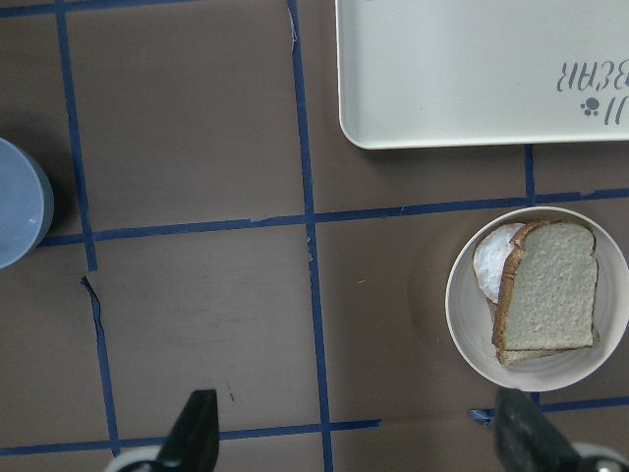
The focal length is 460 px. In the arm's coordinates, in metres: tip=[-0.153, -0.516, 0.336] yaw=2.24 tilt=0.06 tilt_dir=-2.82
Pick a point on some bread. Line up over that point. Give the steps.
Bread: pixel (548, 280)
Where the gripper would land: (324, 273)
Offset right in the picture: about 0.228 m
Offset up in the picture: about -0.007 m
Picture right, in the arm's axes = (cos(yaw), sin(yaw)) = (cos(2.24), sin(2.24)) = (-0.620, 0.784)
Picture up, in the arm's axes = (-sin(yaw), cos(yaw)) = (-0.784, -0.620)
Move = offset right * picture right + offset up * picture up = 0.228 * (-0.620, 0.784) + (-0.007) * (-0.784, -0.620) = (-0.136, 0.183) m
Goal = tip + move = (-0.153, -0.516) + (-0.136, 0.183) = (-0.289, -0.333) m
Distance to move = sqrt((-0.136)^2 + 0.183^2) = 0.228 m
Lined up to begin with (within 0.02 m)? 0.228 >= 0.02, so no
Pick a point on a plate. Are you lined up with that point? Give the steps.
Plate: pixel (553, 373)
Where the gripper would land: (324, 273)
Offset right in the picture: about 0.251 m
Offset up in the picture: about -0.114 m
Picture right, in the arm's axes = (cos(yaw), sin(yaw)) = (cos(2.24), sin(2.24)) = (-0.620, 0.784)
Picture up, in the arm's axes = (-sin(yaw), cos(yaw)) = (-0.784, -0.620)
Move = offset right * picture right + offset up * picture up = 0.251 * (-0.620, 0.784) + (-0.114) * (-0.784, -0.620) = (-0.066, 0.267) m
Goal = tip + move = (-0.153, -0.516) + (-0.066, 0.267) = (-0.219, -0.249) m
Distance to move = sqrt((-0.066)^2 + 0.267^2) = 0.275 m
Lined up (within 0.02 m)? 0.275 >= 0.02, so no
